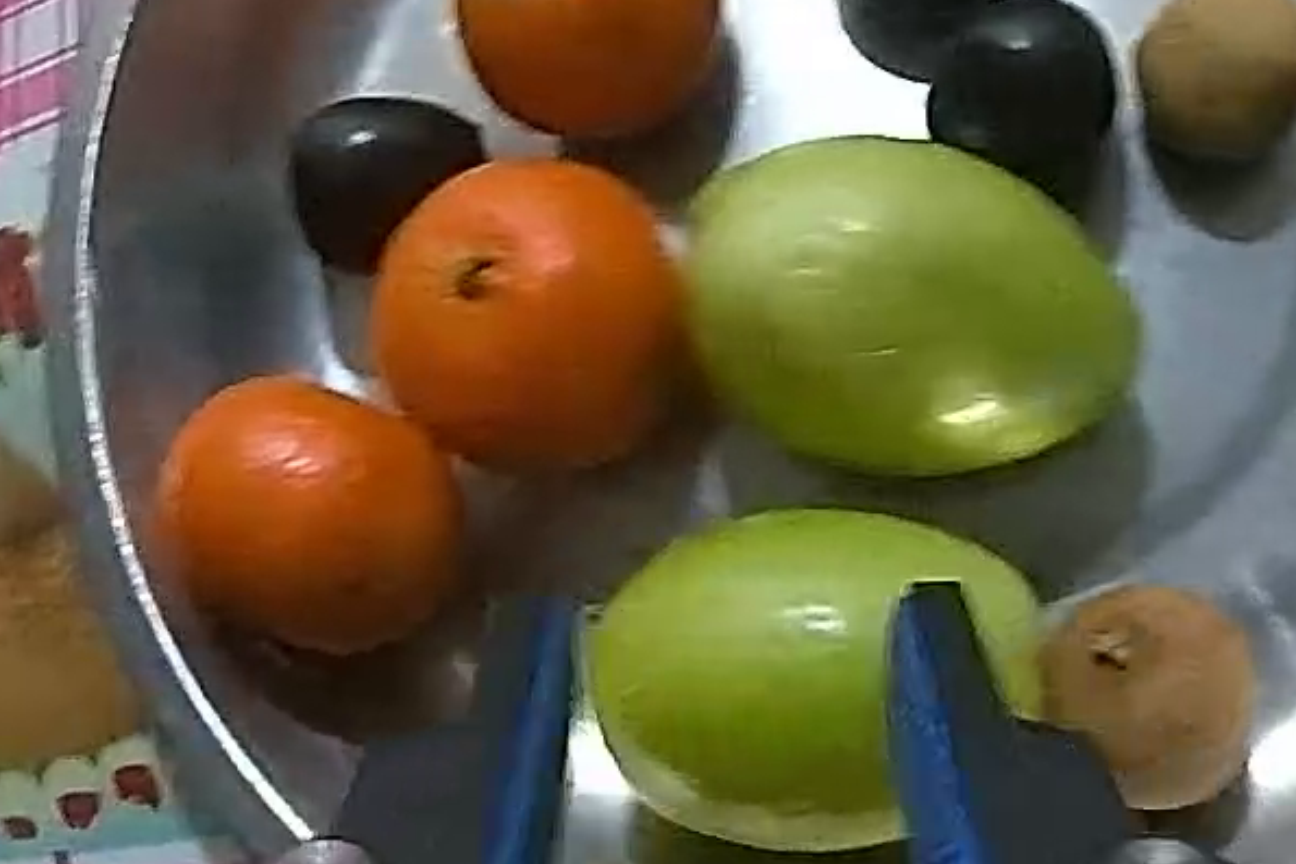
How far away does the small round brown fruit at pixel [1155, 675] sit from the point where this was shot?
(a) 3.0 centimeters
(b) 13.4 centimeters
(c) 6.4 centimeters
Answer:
b
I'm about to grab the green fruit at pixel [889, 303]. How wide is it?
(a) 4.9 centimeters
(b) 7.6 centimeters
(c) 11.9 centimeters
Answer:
a
